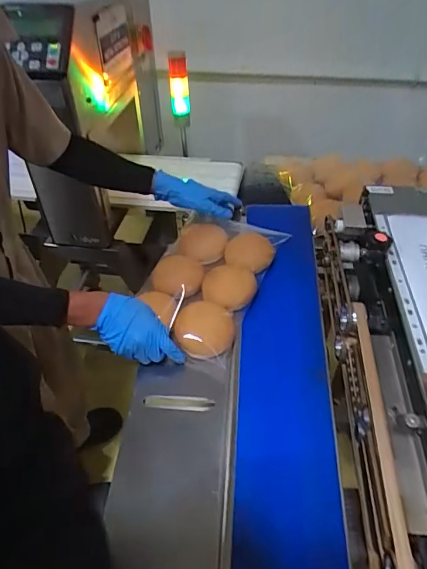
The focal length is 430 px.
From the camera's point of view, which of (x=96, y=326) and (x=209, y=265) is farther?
(x=209, y=265)

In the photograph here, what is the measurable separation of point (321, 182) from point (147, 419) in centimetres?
73.8

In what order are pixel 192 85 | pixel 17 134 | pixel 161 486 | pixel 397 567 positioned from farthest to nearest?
pixel 192 85
pixel 17 134
pixel 161 486
pixel 397 567

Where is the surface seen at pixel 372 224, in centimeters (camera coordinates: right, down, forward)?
(26.1, -9.8, 70.0)

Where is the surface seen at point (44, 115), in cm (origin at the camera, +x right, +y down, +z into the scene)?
(-28.3, -28.3, 71.4)

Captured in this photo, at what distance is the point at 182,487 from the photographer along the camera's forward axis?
55.7 cm

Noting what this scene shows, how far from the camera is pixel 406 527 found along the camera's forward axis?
443 millimetres

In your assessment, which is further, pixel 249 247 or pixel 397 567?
pixel 249 247

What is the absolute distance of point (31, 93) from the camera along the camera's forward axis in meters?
0.681

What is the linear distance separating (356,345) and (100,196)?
0.689 metres

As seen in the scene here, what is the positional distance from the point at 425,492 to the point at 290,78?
1.434 meters

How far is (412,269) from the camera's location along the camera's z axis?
623mm

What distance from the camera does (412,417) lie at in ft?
1.547

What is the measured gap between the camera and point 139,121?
121.6 cm

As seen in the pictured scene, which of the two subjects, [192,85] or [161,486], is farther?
[192,85]

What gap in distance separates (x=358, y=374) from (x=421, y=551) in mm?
218

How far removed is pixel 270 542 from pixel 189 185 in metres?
0.601

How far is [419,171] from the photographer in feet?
3.619

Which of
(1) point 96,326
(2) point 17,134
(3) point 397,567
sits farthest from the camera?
(2) point 17,134

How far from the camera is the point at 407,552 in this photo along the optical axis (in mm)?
431

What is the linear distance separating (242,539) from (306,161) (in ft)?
3.078

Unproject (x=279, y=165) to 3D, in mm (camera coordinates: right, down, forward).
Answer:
(180, -327, 1173)

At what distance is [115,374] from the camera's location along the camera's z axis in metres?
1.460
